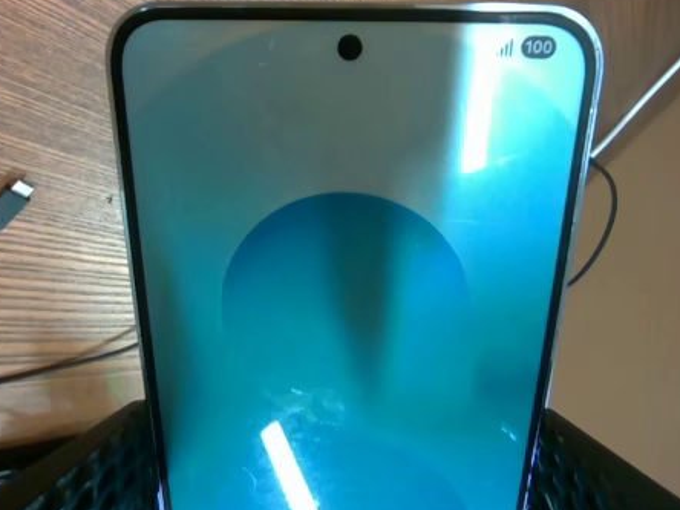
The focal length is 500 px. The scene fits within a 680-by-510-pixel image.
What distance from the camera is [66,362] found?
0.35m

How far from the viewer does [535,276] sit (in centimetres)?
8.0

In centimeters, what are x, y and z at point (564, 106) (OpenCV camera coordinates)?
(3.3, -2.2, 7.2)

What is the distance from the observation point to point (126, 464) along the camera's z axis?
8.3 centimetres

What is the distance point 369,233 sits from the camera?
8.0 centimetres

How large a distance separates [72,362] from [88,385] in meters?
0.04

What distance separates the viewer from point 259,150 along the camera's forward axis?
0.253 feet

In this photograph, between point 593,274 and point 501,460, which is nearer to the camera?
point 501,460

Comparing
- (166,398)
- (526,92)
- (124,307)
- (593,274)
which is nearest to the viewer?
(526,92)

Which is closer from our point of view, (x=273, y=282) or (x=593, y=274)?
(x=273, y=282)

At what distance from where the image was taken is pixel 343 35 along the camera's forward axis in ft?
0.23

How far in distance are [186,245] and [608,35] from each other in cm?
52.1

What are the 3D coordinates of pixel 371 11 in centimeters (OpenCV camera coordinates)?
(0.4, -3.5, 7.0)

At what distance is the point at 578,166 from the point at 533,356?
0.03 m

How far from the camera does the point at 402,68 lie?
2.82 inches

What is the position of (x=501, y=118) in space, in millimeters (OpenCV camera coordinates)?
(24, -20, 73)

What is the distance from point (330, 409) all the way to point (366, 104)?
0.05 m

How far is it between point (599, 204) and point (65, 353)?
0.72 meters

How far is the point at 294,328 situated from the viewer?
8.7 cm

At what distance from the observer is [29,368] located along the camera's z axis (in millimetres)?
338

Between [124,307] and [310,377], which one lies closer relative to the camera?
[310,377]

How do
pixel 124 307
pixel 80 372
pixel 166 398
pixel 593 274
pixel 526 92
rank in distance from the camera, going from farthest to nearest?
pixel 593 274
pixel 80 372
pixel 124 307
pixel 166 398
pixel 526 92

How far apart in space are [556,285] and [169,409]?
0.07m
